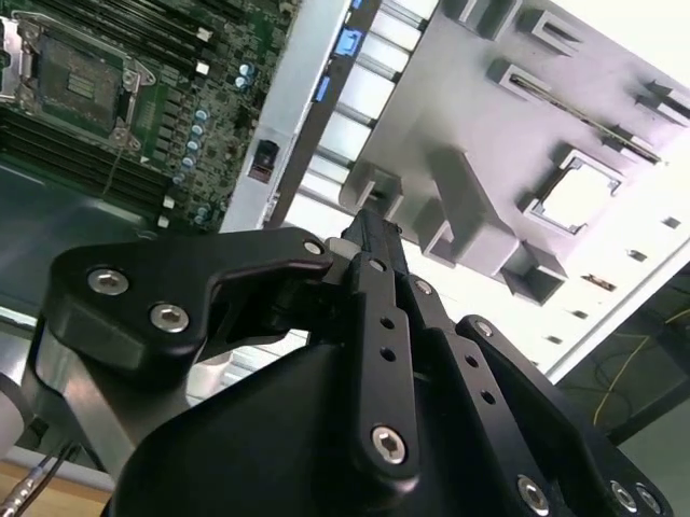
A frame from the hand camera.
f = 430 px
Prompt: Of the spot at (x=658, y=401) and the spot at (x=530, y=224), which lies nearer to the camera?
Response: spot at (x=530, y=224)

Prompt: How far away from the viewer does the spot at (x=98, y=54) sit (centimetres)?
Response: 30.8

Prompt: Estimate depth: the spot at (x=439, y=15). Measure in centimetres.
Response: 29.9

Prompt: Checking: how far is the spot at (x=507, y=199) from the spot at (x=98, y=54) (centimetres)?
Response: 34.1

